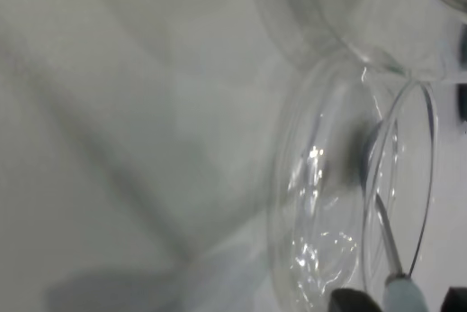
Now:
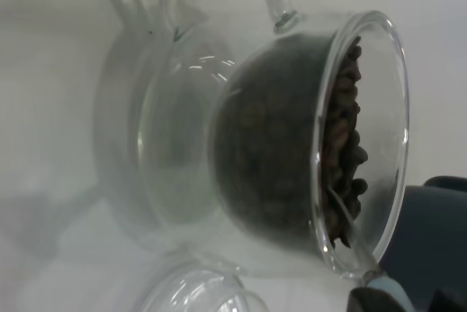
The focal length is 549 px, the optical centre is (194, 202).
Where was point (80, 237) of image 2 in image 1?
[218, 13]
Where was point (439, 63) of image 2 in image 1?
out of view
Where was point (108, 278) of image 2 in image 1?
[250, 83]
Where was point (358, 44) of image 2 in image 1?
out of view
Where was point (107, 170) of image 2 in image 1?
out of view
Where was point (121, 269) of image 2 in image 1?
[263, 71]
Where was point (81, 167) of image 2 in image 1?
out of view
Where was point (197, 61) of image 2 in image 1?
out of view
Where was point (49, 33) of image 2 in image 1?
out of view
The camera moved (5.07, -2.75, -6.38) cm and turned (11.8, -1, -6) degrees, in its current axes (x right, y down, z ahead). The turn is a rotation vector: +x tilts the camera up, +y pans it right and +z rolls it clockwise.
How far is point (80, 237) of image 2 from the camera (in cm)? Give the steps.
In image 1: (218, 13)
Lens distortion: small
Without the rotation = (218, 13) rotated by (-11.8, 1, 6) degrees = (239, 136)
Disparity in x = 239 - 80 = 159 px
Pixels from centre = 239 - 194 = 45 px
Depth = (focal length · move right - pixels from centre · move ahead) / disparity = (549 · 5.07 - 45 · (-6.38)) / 159 = (2783.43 - (-287.1)) / 159 = 3070.53 / 159 = 19.3 cm
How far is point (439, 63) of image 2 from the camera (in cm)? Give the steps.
In image 1: out of view, so can't triangulate
Depth by eye ≈ 53.6 cm
